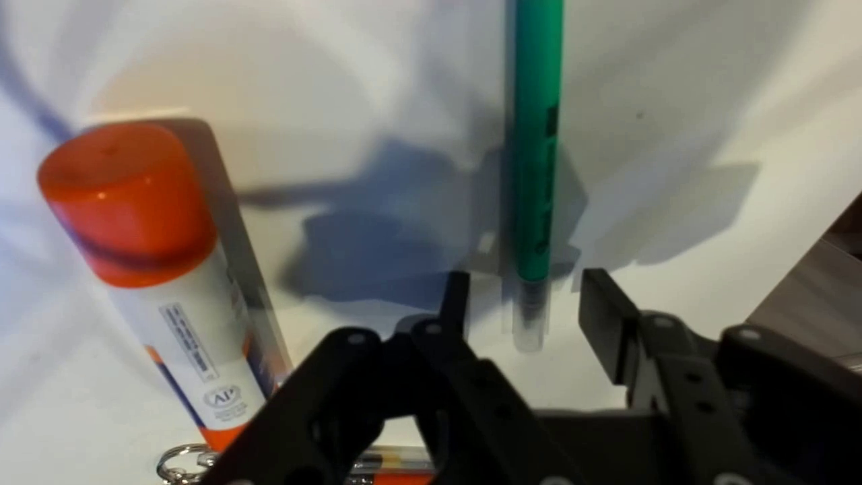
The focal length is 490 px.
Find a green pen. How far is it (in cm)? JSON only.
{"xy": [540, 211], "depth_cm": 14.0}
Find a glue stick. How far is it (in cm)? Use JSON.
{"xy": [118, 180], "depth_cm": 9.3}
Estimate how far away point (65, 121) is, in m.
0.106
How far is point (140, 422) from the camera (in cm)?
17.9
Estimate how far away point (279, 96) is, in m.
0.112
